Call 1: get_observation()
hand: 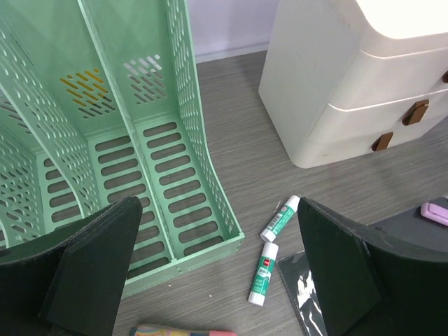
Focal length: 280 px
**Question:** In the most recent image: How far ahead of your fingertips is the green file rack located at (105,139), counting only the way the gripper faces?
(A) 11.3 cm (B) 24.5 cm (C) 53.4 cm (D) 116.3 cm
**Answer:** (B) 24.5 cm

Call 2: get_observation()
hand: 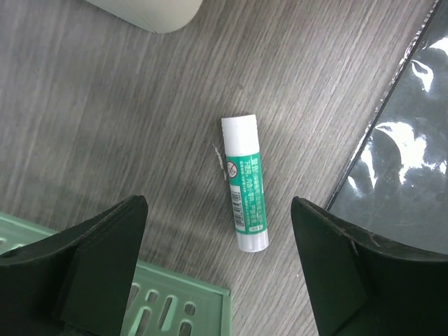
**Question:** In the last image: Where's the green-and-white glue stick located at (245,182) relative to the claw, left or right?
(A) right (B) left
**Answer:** (A) right

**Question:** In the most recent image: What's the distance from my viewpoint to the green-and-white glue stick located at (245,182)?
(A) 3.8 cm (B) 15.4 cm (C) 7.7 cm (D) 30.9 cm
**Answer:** (B) 15.4 cm

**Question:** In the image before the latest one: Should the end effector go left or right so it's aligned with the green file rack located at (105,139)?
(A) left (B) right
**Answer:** (A) left

